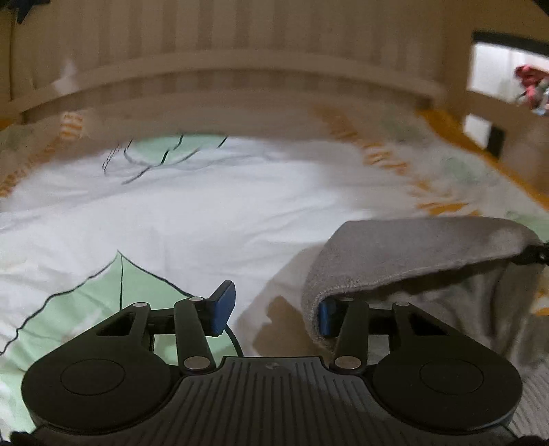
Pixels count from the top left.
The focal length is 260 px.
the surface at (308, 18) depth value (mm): 616
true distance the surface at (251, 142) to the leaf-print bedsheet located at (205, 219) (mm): 241
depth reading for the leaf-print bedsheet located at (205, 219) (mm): 274
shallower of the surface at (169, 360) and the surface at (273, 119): surface at (169, 360)
